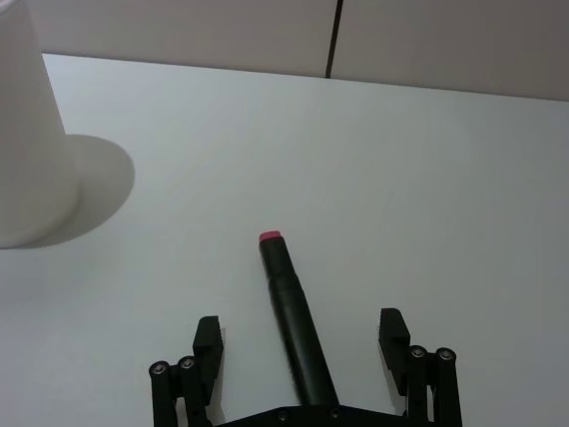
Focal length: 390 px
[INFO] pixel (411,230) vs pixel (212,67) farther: pixel (212,67)
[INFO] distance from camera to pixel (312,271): 219 millimetres
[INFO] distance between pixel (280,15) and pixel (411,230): 187 millimetres
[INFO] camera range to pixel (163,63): 328 millimetres
